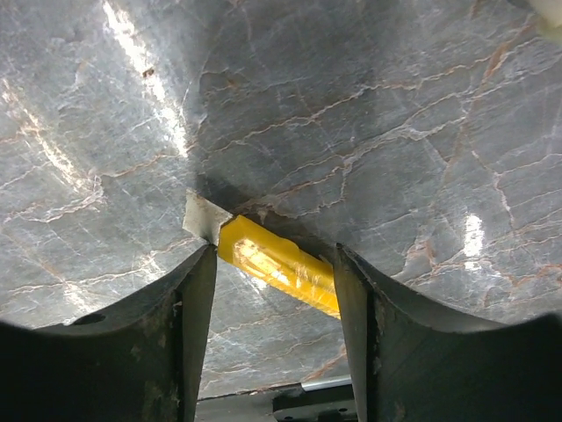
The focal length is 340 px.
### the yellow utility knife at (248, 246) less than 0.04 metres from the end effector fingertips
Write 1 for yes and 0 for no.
1

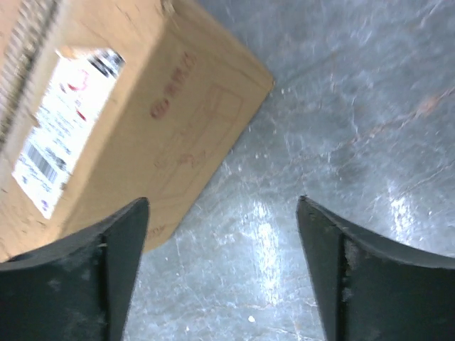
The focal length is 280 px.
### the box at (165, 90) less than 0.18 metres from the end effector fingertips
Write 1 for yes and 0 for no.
1

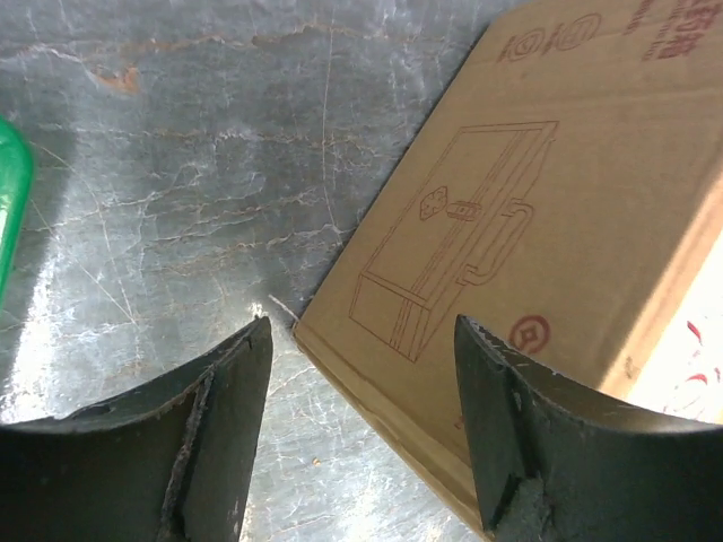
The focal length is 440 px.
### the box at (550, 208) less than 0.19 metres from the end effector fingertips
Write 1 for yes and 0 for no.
1

